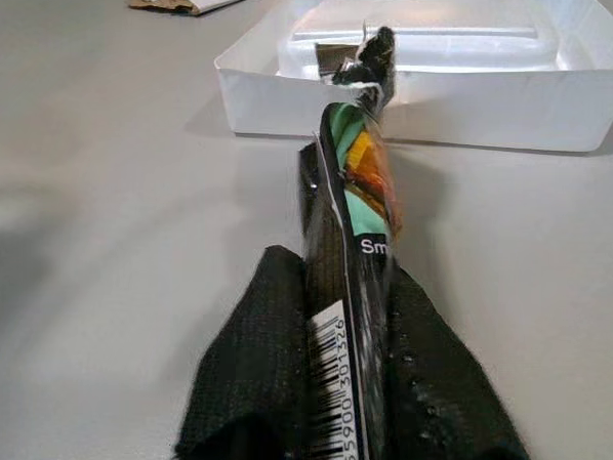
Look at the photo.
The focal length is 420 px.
> Depth of the spot at pixel 248,7 minus depth of the spot at pixel 368,59? Report lengths in cm. Number only.
23.3
> Estimate the true distance between the spot at pixel 368,59 and the snack wrapper at 362,206. Report lengths in cm. Number only.
6.4
> How distant is the spot at pixel 323,192 from the spot at pixel 330,391? Report lengths in cm. Number only.
4.3
> Say which is nearer to the lens: the snack wrapper at 362,206 or the spot at pixel 588,109.
snack wrapper at 362,206
> camera to the spot at pixel 358,83 longer than camera to the spot at pixel 330,391?
yes
> quick q: the spot at pixel 323,192 under 5 cm from the cam?
no
> distance from camera to the spot at pixel 52,347? Report lengths in cm. Number only.
11.6
